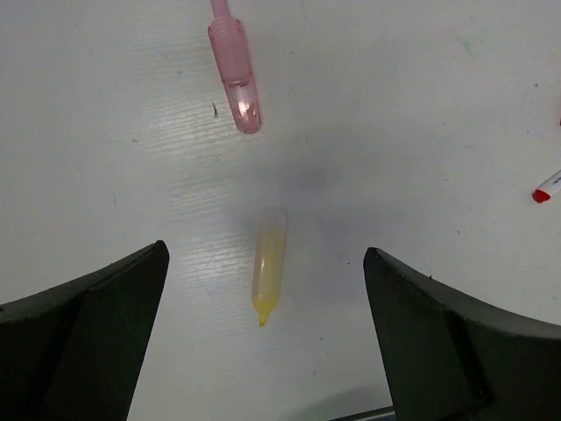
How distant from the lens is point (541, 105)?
299 mm

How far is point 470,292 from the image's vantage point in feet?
1.066

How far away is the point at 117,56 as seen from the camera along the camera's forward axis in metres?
0.267

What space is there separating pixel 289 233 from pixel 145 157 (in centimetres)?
13.6

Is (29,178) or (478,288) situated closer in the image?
(29,178)

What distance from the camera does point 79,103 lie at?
0.270 meters

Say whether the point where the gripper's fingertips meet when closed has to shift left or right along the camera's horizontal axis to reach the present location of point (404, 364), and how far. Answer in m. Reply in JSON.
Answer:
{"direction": "right", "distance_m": 0.044}

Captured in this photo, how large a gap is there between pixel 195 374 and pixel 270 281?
0.116 m

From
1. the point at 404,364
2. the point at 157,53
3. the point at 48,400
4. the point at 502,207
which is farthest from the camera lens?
the point at 502,207

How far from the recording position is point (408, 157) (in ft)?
0.978

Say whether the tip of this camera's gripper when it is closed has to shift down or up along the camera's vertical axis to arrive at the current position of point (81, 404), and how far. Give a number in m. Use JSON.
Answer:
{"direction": "down", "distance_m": 0.032}

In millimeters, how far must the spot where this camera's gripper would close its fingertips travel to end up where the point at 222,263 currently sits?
161

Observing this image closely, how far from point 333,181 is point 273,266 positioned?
90mm

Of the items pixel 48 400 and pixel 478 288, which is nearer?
pixel 48 400

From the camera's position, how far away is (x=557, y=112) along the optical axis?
30.1 centimetres

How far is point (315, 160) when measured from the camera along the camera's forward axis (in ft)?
0.960

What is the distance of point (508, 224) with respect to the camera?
316 mm

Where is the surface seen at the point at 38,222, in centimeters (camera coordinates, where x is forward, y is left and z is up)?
(28.4, 20.2, -0.8)

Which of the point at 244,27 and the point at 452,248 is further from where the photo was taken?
the point at 452,248

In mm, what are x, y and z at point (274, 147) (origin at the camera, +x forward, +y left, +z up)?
(288, 4, 54)

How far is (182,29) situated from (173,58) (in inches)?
0.91

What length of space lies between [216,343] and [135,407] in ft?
0.332

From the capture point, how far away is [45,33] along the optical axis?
0.854 ft

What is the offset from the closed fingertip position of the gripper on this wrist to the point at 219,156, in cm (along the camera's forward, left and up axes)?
(13.7, 4.4, 6.4)

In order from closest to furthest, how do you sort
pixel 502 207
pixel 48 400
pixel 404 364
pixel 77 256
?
pixel 48 400 → pixel 404 364 → pixel 77 256 → pixel 502 207

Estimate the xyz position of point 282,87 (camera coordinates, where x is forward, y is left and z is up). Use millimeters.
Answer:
(280, -3, 103)

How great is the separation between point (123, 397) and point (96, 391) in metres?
0.019
